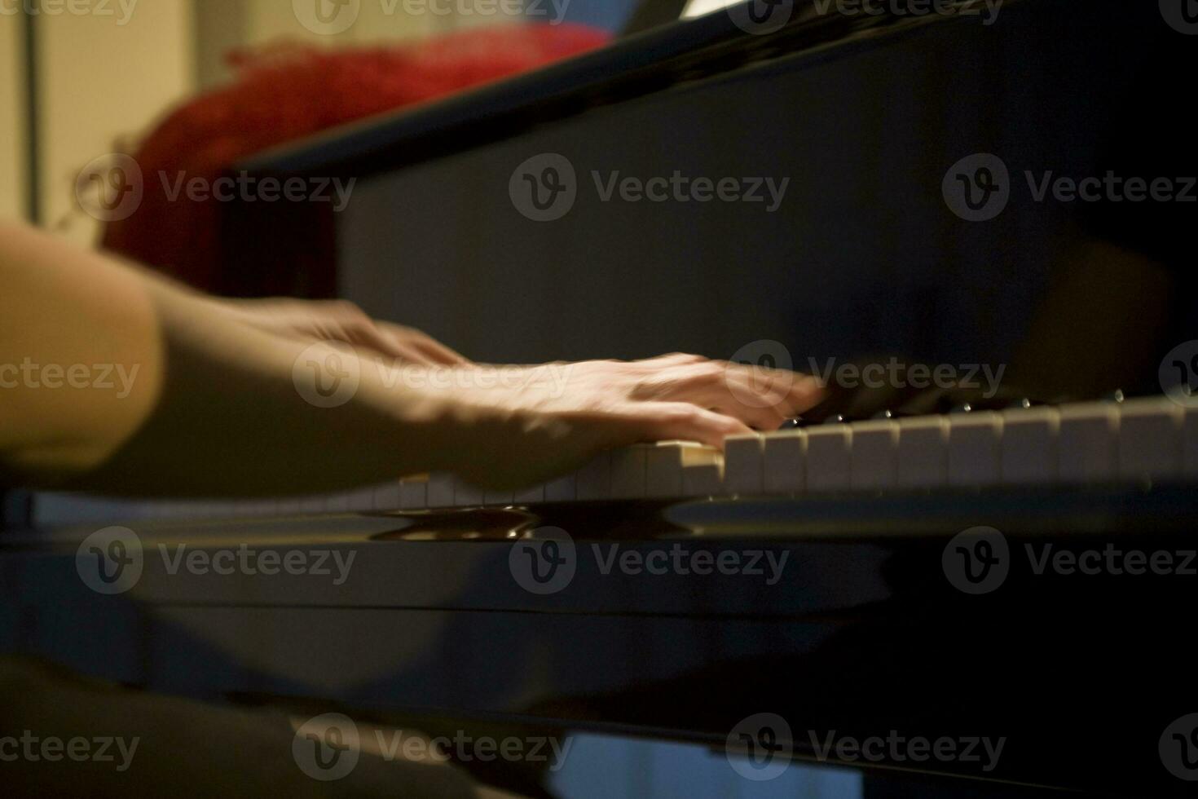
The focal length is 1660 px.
The real-world width of the white piano key near (1150,439) is close to 2.4cm.
